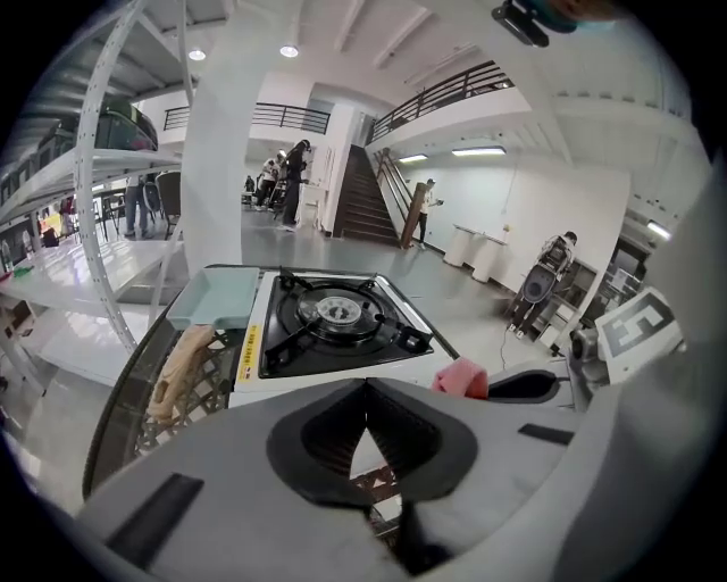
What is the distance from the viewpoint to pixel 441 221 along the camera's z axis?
353.1 centimetres

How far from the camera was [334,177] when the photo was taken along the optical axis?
236.2 centimetres

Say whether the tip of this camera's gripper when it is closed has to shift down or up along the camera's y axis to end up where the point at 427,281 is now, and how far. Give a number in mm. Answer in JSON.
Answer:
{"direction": "up", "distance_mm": 220}

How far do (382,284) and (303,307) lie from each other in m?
0.190

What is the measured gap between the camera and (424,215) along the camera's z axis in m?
3.162

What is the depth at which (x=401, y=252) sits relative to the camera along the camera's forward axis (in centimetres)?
294.8

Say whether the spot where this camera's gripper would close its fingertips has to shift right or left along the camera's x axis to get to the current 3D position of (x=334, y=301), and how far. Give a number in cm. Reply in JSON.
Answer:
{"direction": "left", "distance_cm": 5.7}

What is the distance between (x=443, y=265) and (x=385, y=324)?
3.082m

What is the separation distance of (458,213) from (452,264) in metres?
1.139

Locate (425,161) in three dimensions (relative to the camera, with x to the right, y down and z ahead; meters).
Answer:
(1.621, -3.503, 3.738)

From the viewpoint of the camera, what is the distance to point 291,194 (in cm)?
275.8

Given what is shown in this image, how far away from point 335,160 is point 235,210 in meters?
2.354

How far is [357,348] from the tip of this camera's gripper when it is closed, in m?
0.095

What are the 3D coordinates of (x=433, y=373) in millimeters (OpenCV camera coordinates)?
(83, 96, 188)

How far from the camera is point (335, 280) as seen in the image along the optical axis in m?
0.347

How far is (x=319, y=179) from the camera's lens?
3058 millimetres

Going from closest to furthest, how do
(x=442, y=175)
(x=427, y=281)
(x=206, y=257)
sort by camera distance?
(x=206, y=257) < (x=427, y=281) < (x=442, y=175)

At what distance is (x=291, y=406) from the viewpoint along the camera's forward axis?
63 millimetres

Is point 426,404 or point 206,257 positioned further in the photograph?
point 206,257

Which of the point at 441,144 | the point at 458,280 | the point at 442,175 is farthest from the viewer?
the point at 442,175

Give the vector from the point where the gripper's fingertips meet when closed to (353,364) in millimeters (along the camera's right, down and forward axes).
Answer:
(-19, 23, 70)

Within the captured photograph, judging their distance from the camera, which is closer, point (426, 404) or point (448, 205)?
point (426, 404)

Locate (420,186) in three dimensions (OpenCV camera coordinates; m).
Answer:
(1.011, -1.913, 2.686)

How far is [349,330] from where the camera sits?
224mm

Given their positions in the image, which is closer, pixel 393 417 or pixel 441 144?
pixel 393 417

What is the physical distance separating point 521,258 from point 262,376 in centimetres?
340.5

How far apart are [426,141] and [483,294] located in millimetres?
3533
